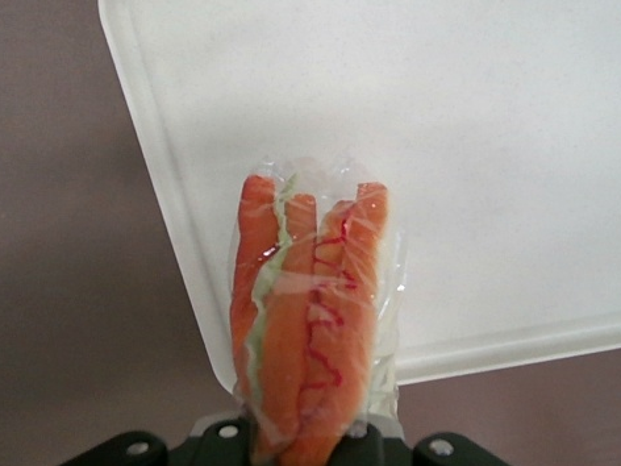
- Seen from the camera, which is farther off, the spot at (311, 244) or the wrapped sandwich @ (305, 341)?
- The more distant is the spot at (311, 244).
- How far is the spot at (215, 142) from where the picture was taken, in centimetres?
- Roughly 27.8 centimetres.
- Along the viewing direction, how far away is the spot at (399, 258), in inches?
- 11.6 inches or so.
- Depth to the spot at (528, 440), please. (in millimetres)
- Its depth is about 343 millimetres.
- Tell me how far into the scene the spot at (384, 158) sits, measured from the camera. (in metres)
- It's roughly 0.277 metres from the lens.
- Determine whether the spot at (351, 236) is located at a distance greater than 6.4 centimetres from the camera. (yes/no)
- Yes.
